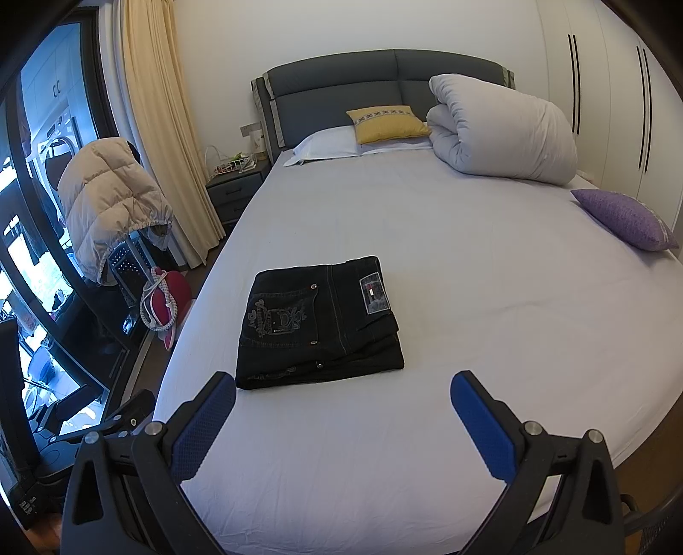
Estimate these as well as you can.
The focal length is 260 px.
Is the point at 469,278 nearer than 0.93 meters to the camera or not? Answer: yes
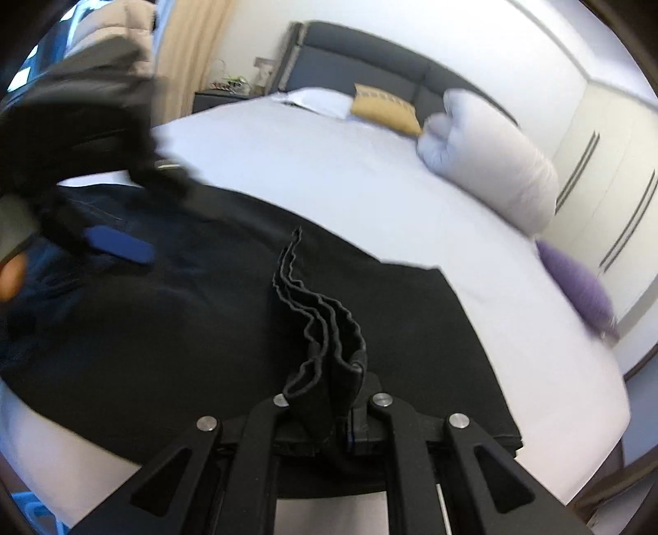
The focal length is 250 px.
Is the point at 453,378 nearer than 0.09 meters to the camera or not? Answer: no
